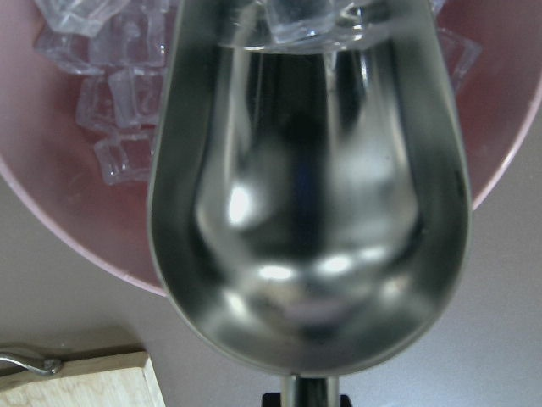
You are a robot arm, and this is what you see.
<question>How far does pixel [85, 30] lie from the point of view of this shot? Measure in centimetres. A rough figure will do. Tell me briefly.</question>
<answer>Estimated at 14 cm.</answer>
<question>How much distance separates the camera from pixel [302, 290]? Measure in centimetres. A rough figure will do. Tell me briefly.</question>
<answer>Estimated at 13 cm.</answer>
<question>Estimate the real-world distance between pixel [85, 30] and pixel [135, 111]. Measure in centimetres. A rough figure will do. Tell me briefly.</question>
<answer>Around 3 cm, point to point.</answer>
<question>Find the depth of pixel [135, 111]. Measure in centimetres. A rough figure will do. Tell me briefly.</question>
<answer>Estimated at 16 cm.</answer>
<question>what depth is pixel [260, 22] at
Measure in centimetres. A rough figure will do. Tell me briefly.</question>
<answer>Close to 13 cm.</answer>
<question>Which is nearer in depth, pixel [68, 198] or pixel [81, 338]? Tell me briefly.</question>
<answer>It's pixel [68, 198].</answer>
